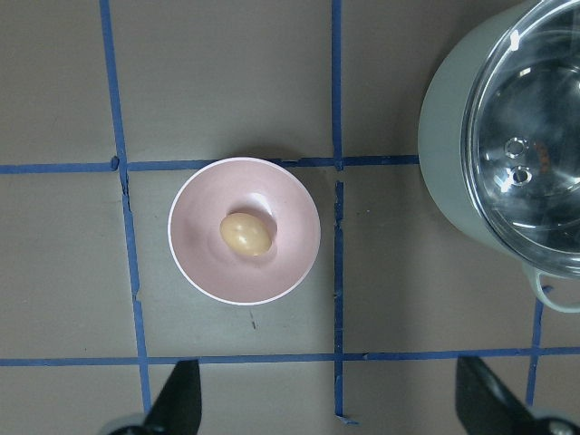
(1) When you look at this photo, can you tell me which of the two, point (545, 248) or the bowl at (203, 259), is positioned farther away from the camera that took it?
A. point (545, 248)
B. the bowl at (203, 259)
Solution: B
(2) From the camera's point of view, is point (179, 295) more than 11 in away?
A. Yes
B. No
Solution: A
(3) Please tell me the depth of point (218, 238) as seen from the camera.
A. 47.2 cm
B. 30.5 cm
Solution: A
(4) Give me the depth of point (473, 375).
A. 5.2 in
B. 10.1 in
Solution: A
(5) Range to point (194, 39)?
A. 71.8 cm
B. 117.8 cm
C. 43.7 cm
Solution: C
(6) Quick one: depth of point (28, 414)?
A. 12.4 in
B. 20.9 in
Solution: B
